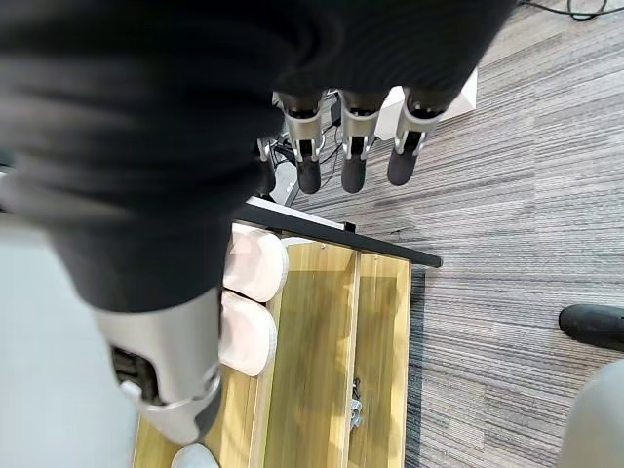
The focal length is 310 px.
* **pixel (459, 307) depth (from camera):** 64.5 cm
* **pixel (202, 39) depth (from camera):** 4.2 cm
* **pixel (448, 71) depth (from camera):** 7.1 cm
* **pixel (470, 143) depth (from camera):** 67.3 cm
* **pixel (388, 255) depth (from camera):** 56.6 cm
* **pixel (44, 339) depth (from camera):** 41.6 cm
